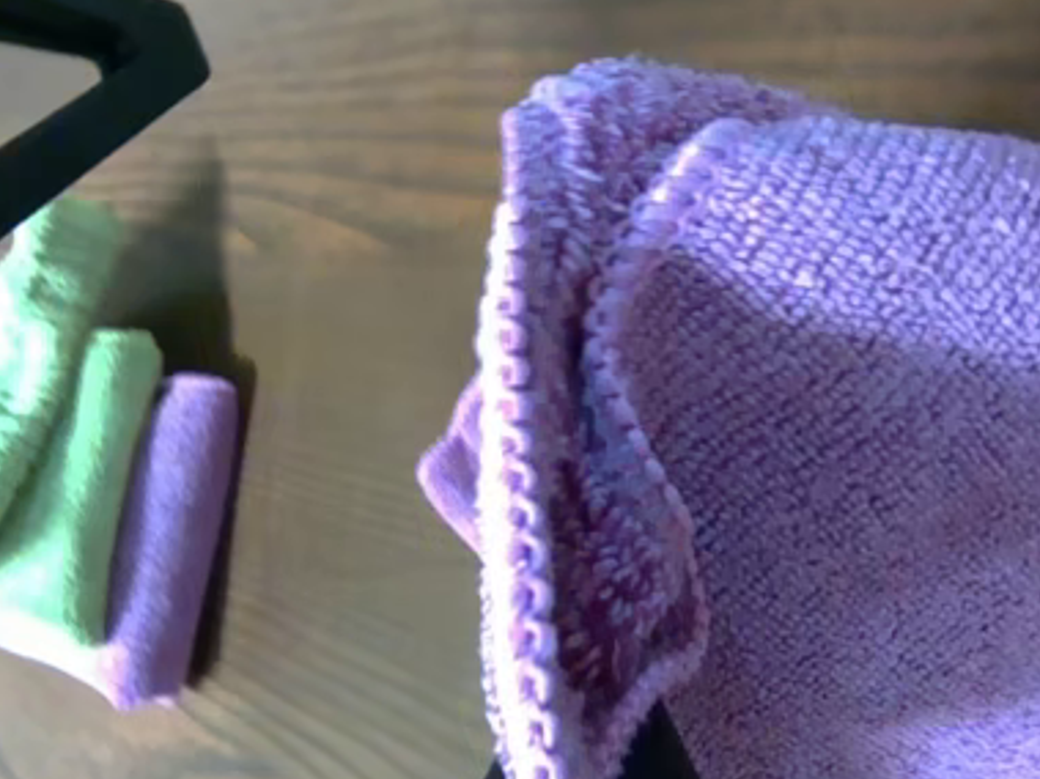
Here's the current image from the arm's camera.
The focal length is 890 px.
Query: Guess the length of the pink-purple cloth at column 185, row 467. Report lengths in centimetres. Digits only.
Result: 11.9
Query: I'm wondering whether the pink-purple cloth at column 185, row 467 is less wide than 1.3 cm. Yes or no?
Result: No.
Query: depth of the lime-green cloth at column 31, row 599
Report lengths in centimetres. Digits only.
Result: 29.3
